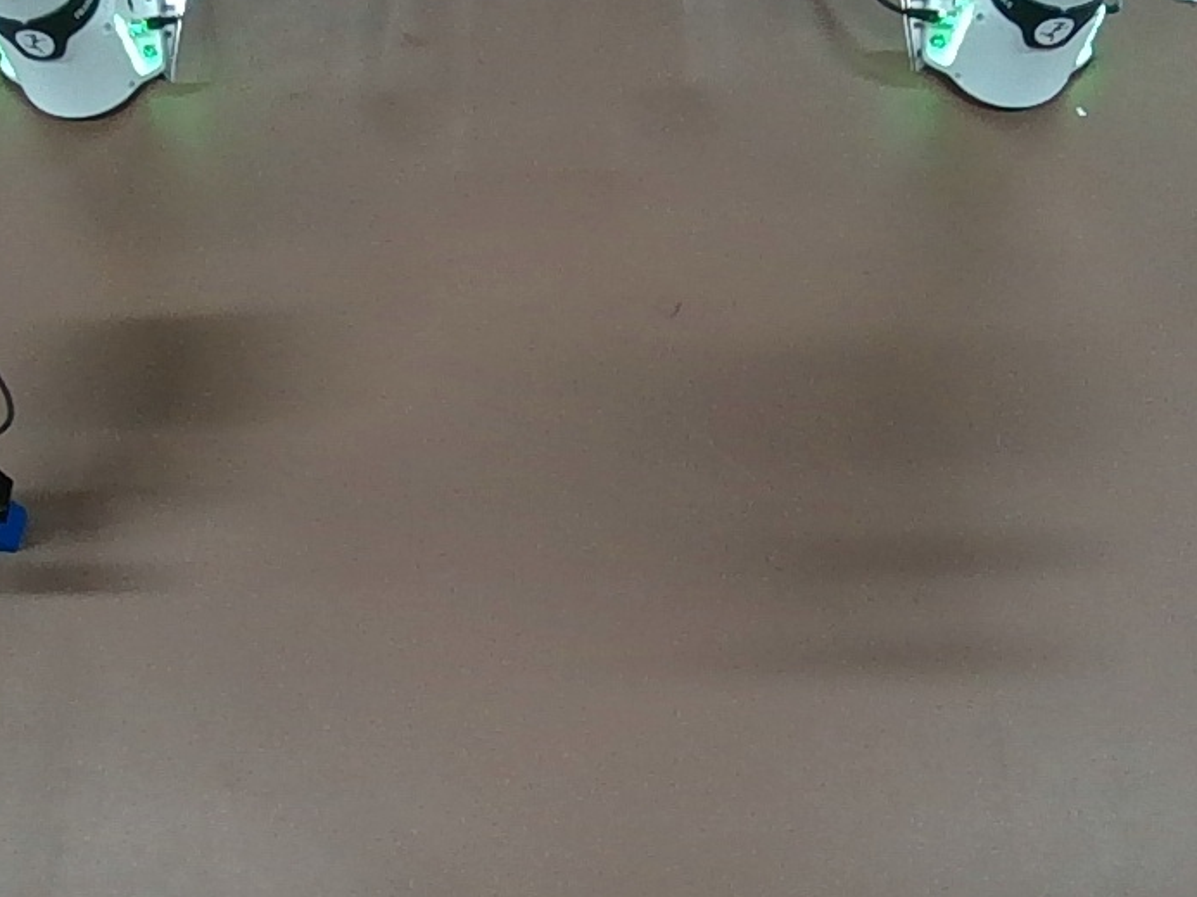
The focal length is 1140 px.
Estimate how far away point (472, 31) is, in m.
1.316
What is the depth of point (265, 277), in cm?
122.5
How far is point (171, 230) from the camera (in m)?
1.247
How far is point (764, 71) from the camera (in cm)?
129.9
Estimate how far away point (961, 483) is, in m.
1.120
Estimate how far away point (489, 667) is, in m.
1.066
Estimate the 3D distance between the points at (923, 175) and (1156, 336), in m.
0.294
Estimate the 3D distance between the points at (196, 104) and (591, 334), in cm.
53.8
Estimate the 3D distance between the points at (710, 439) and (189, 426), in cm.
53.1
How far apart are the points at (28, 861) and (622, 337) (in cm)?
74.7
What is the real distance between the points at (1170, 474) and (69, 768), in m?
1.089
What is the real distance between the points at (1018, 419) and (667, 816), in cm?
52.7
